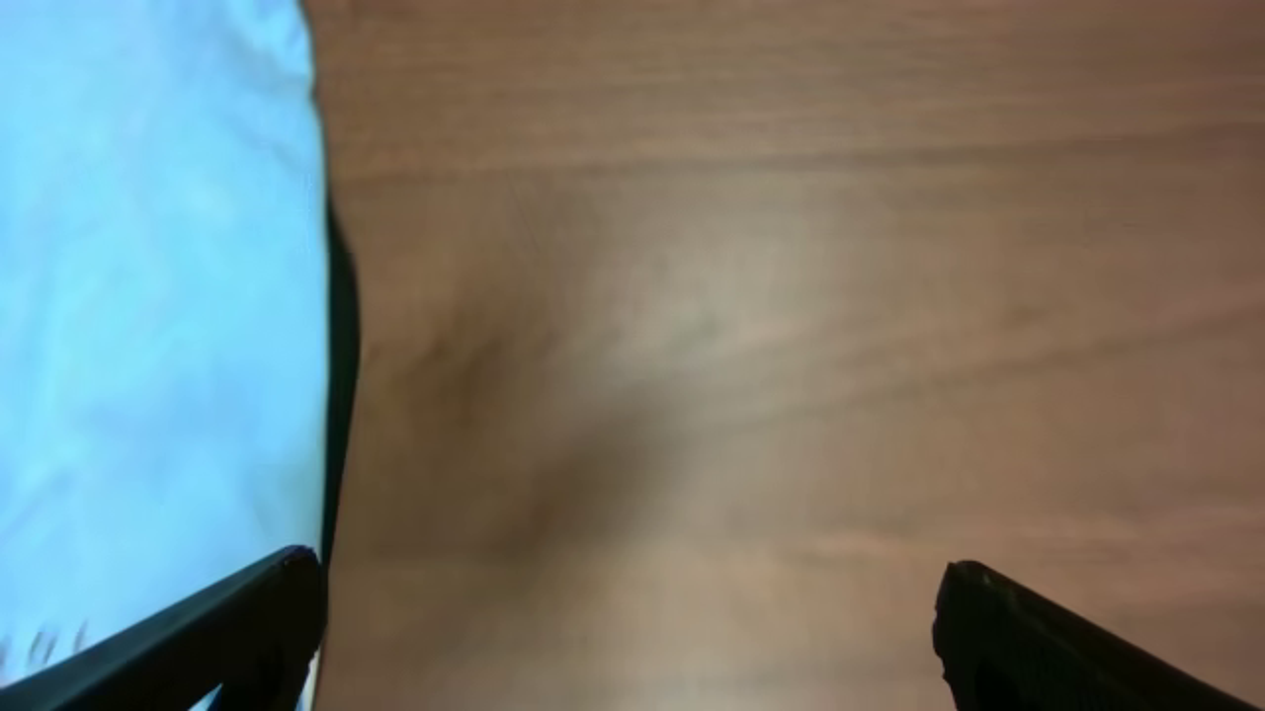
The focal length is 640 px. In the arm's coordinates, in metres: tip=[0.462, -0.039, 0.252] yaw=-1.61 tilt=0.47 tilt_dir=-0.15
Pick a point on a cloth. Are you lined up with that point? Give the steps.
Cloth: at (165, 336)
Spot straight below the gripper: (603, 426)
Offset right in the image ≈ -0.220 m
Offset up in the image ≈ 0.044 m
Image right, in the arm's axes = (cos(yaw), sin(yaw)) = (cos(-1.61), sin(-1.61)) = (-0.039, -0.999)
Image up, in the arm's axes = (-sin(yaw), cos(yaw)) = (0.999, -0.039)
Move = offset right · image right + offset up · image up = -0.220 · (-0.039, -0.999) + 0.044 · (0.999, -0.039) = (0.053, 0.218) m
Goal = tip + move = (0.462, -0.039) + (0.053, 0.218) = (0.515, 0.179) m
Distance to move = √(0.053² + 0.218²) = 0.224 m
Lined up (within 0.02 m)? 0.224 ≥ 0.02, so no
